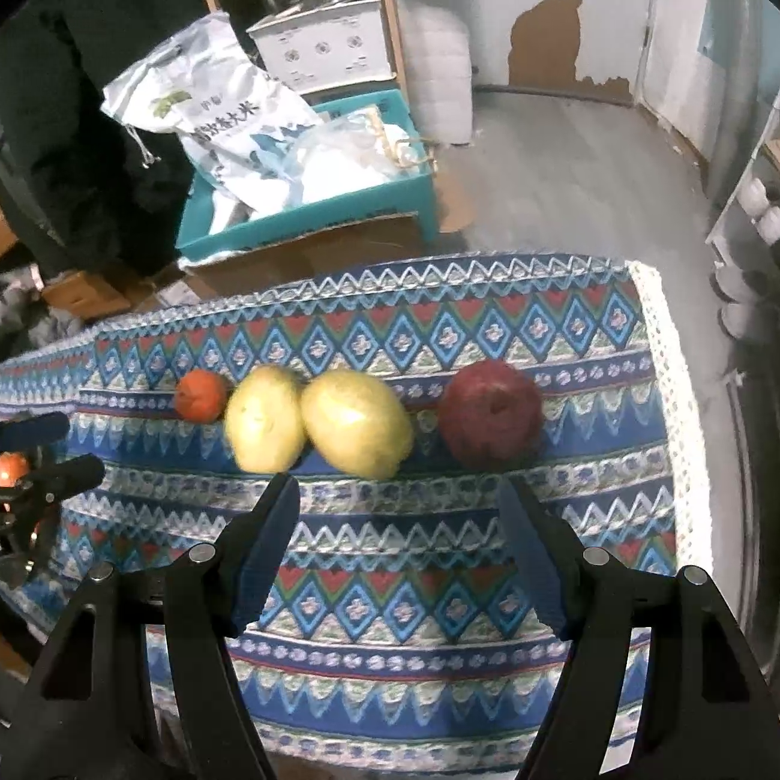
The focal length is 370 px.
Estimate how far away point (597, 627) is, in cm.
5.1
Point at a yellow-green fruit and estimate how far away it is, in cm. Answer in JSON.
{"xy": [354, 420], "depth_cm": 22.2}
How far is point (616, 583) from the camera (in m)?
0.061
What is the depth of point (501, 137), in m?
0.947
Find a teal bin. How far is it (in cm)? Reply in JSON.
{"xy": [411, 193], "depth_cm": 40.5}
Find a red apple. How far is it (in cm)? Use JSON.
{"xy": [488, 413], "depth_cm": 21.4}
